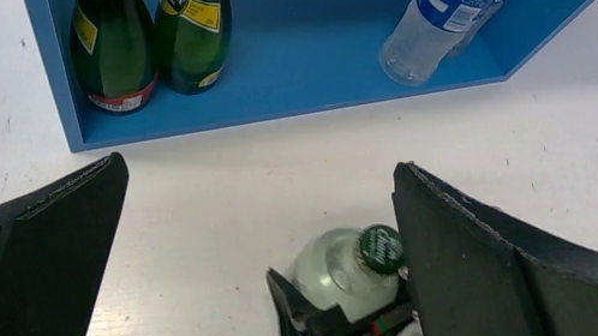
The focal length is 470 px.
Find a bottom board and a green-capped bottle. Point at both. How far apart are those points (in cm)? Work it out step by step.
Bottom board: pixel (311, 27), depth ≈ 55.0 cm
Green-capped bottle: pixel (112, 30), depth ≈ 34.4 cm
Offset across the image ≈ 16.6 cm
Depth offset = 55.0 - 34.4 = 20.6 cm
Distance = √(offset across the image² + depth offset²) = √(16.6² + 20.6²) = 26.5 cm
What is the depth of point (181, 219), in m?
0.409
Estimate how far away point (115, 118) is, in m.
0.431
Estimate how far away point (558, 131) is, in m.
0.566
